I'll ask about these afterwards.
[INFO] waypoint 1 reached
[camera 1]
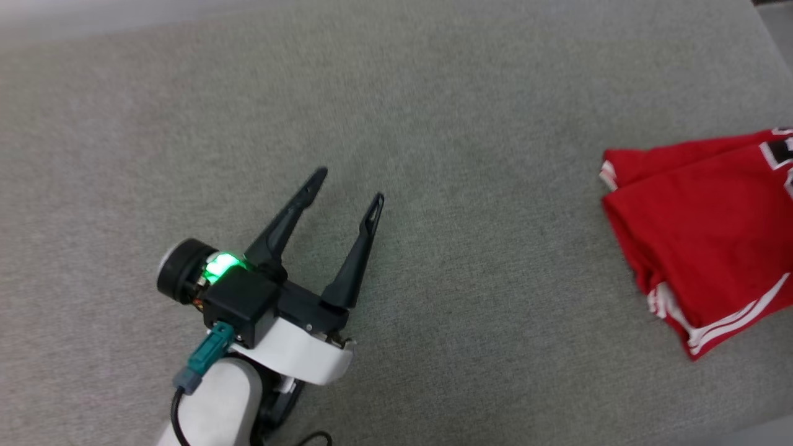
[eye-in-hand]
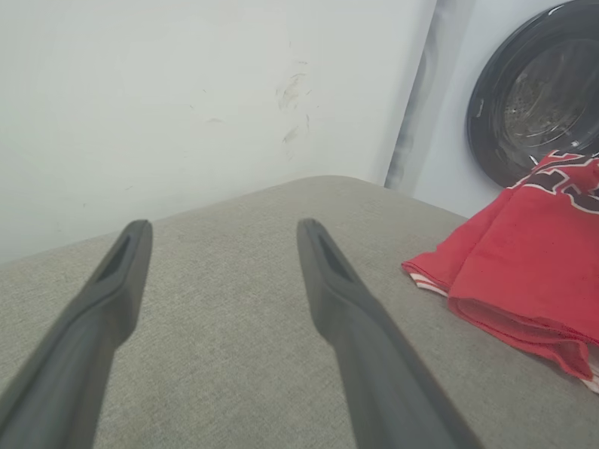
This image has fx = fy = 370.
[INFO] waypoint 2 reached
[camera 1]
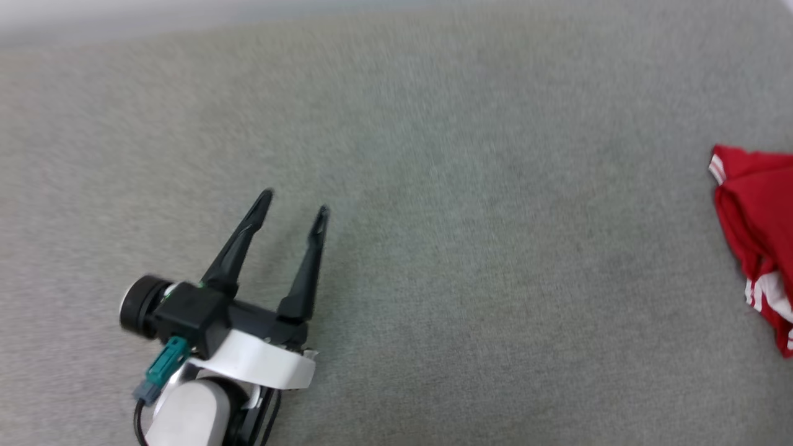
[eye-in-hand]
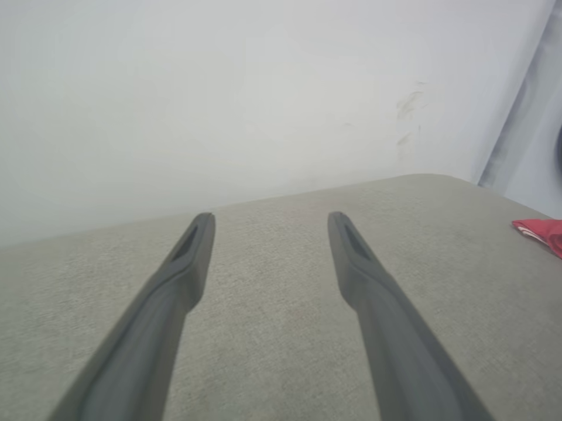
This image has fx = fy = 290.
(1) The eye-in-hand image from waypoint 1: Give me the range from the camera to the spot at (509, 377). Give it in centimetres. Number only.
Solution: 28.1
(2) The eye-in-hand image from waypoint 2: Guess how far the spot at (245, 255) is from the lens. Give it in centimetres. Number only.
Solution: 29.7
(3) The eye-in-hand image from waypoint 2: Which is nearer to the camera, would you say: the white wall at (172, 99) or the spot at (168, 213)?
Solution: white wall at (172, 99)
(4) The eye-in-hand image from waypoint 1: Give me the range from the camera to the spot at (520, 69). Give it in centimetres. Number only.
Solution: 107.8
